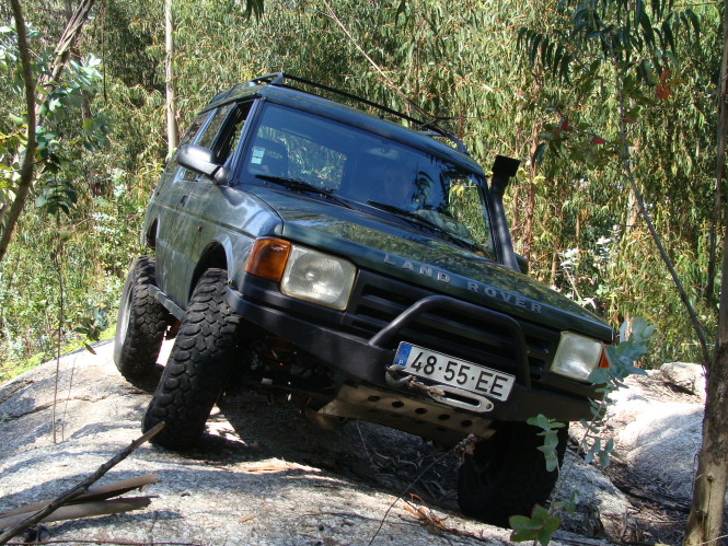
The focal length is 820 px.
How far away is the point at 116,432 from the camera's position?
13.7 ft

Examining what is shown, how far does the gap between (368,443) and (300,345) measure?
6.78 ft

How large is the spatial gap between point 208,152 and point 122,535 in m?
2.15

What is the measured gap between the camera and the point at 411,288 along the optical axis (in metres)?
3.19

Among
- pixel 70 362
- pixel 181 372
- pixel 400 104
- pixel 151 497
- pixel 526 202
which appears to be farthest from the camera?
pixel 400 104

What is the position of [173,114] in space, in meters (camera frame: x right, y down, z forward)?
(-4.37, -3.65, 18.69)

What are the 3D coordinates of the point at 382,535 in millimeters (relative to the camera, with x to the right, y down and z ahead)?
(66, 928, 2880)

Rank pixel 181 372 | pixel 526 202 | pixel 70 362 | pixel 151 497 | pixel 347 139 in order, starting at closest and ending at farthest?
pixel 151 497 < pixel 181 372 < pixel 347 139 < pixel 70 362 < pixel 526 202

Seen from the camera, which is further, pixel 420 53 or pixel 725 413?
pixel 420 53

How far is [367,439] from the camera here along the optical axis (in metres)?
5.11

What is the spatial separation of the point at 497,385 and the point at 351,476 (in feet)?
3.91

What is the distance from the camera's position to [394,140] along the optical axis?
4.48m

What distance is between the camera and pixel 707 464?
3819 mm

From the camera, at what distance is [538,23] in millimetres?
9315

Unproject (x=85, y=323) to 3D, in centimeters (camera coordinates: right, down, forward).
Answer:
(-238, 43, 696)

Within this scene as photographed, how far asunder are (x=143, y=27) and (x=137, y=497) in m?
23.2

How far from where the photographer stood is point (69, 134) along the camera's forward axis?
77.1 ft

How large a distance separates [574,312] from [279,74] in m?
2.28

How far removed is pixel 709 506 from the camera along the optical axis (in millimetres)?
3778

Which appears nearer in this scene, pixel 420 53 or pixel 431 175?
pixel 431 175

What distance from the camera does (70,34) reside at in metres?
4.77

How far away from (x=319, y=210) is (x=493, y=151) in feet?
22.1

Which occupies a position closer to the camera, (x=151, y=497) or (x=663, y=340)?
(x=151, y=497)
